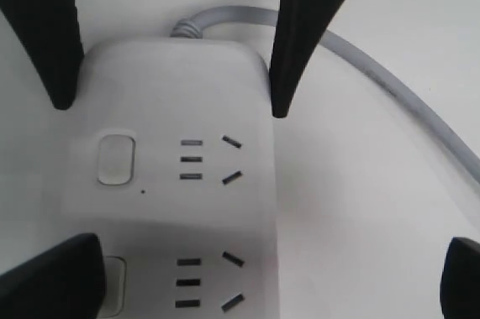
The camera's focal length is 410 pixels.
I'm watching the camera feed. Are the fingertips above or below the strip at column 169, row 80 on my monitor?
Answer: In the camera image, the fingertips are below the strip at column 169, row 80.
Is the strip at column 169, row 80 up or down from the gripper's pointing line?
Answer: Move the gripper up.
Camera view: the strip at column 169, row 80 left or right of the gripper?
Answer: For the strip at column 169, row 80, it's left.
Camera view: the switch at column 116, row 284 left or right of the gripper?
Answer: For the switch at column 116, row 284, it's left.
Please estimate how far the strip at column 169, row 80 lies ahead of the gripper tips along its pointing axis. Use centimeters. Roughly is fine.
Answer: 6 cm forward.
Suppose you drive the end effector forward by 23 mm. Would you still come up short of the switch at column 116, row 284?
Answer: No.
